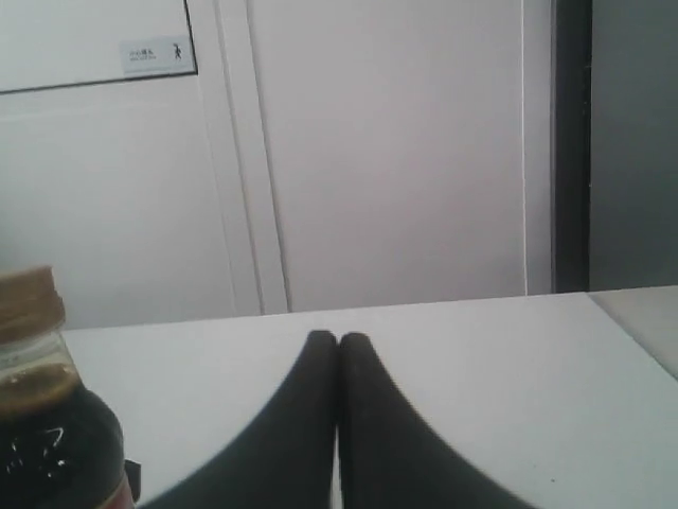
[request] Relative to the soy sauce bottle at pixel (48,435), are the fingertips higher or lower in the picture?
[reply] higher
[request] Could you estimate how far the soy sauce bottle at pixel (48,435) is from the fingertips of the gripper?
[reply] 177 mm
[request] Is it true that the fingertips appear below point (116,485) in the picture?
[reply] no
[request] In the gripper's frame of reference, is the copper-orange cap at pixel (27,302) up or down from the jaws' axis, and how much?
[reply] 35 mm down
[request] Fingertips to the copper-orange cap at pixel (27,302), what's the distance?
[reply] 169 mm
